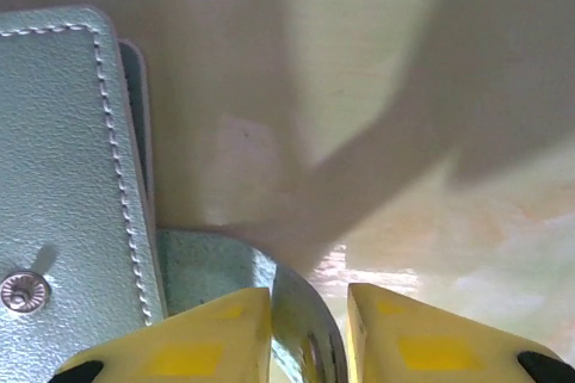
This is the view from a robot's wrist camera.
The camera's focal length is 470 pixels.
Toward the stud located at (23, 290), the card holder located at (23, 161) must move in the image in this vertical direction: down.
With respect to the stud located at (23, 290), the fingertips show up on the right side of the frame.
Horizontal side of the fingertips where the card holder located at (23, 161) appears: left
